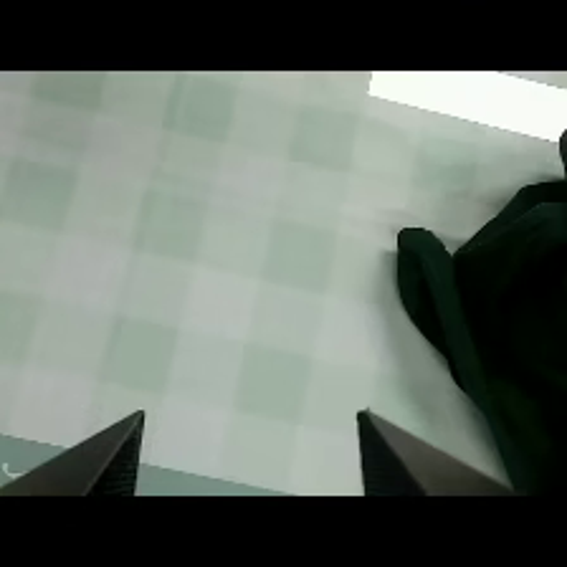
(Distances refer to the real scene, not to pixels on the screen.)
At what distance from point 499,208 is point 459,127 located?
0.06 metres

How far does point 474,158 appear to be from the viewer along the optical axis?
0.39 m

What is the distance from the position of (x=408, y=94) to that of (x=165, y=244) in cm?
19.3

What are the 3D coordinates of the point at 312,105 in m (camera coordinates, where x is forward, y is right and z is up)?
(0.382, 0.044, 0.138)

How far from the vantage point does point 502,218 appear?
14.71 inches

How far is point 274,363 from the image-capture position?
350 millimetres

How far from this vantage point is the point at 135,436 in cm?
18.1

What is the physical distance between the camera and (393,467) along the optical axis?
0.16 metres

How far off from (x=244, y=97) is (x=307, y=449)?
227mm

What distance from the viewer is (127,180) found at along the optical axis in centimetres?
36.1

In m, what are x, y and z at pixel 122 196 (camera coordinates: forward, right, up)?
(0.359, -0.076, 0.074)

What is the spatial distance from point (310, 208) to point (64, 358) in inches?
6.94

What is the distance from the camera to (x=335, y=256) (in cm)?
36.5

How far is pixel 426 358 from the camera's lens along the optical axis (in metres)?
0.36

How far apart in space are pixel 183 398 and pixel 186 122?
0.17 m

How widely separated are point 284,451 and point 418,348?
10.5 cm

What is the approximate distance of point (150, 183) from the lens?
1.187 feet

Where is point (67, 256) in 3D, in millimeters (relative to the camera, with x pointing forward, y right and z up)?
(349, -108, 35)
